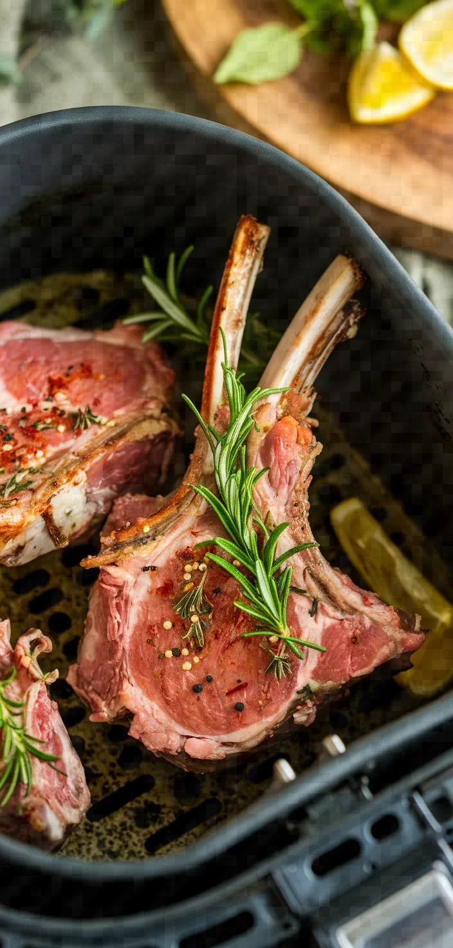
1. Jaw opening for the rosemary sprig at (248,524) (inches)? A rough figure will do.
1 inch
2. depth check: the lemon slice at (385,86) vs the basket mesh hole at (184,824), which is farther
the lemon slice
3. the lemon slice at (385,86) broader than 0.9 inches
True or false?
true
4. Need to know how long the rosemary sprig at (248,524) is before moving on. (in inches) A rough figure will do.
4 inches
5. Depth of the rosemary sprig at (248,524) from the viewer (inches)? A rough figure will do.
15 inches
